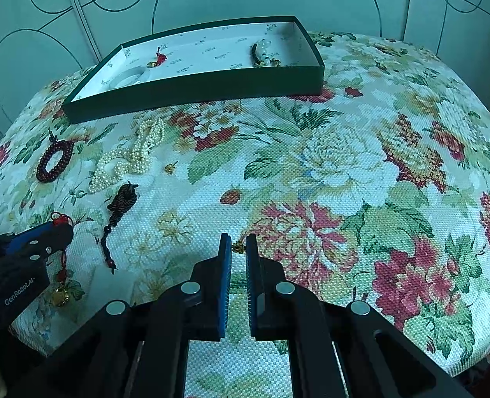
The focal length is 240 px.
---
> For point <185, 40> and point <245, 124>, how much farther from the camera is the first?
Behind point <245, 124>, at a greater camera distance, sits point <185, 40>, by 13.5 cm.
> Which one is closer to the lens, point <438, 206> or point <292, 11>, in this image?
Out of point <438, 206> and point <292, 11>, closest to the camera is point <438, 206>.
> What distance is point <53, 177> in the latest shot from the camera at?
The depth of point <53, 177> in the latest shot is 20.4 cm.
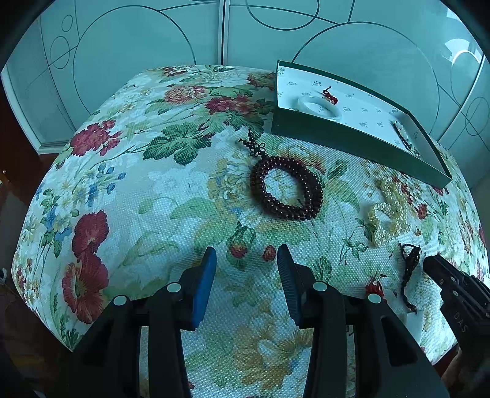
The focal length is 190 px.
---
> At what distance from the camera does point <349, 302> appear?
The image puts point <349, 302> at a depth of 7.0 cm.
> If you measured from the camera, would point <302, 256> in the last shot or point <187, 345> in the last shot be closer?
Between point <302, 256> in the last shot and point <187, 345> in the last shot, the lens is nearest to point <187, 345> in the last shot.
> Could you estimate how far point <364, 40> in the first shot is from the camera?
In camera coordinates, point <364, 40> in the first shot has a depth of 32.6 cm.
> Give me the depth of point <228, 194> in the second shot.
The scene depth at point <228, 194> in the second shot is 15.7 cm.
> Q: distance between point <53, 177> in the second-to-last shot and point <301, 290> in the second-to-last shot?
The actual distance between point <53, 177> in the second-to-last shot and point <301, 290> in the second-to-last shot is close to 26.9 cm.
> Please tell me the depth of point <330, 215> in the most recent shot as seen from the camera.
The scene depth at point <330, 215> in the most recent shot is 15.5 cm.
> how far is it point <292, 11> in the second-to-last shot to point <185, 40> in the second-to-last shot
Taking depth into account, point <292, 11> in the second-to-last shot and point <185, 40> in the second-to-last shot are 22.1 cm apart.
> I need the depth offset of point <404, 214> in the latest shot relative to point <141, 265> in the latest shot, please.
Point <404, 214> in the latest shot is more remote from the camera than point <141, 265> in the latest shot by 3.3 cm.
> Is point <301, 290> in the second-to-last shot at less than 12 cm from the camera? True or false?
true
